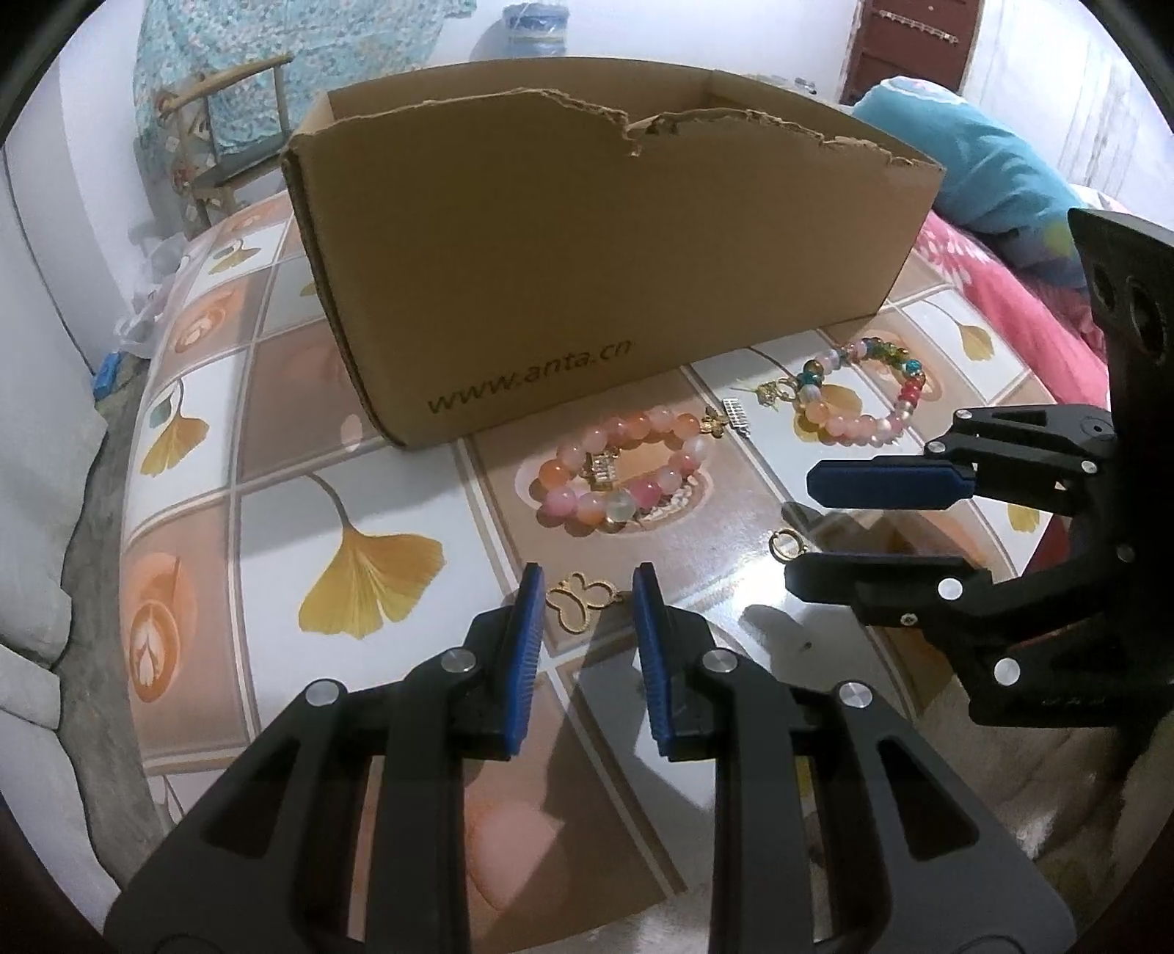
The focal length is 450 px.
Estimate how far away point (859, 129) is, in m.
0.184
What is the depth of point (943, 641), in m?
0.080
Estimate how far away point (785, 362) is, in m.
0.200
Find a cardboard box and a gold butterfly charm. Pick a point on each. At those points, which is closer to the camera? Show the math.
Cardboard box: pixel (523, 236), depth ≈ 10.5 cm
Gold butterfly charm: pixel (560, 588), depth ≈ 13.1 cm
Depths: 10.5 < 13.1
Answer: cardboard box
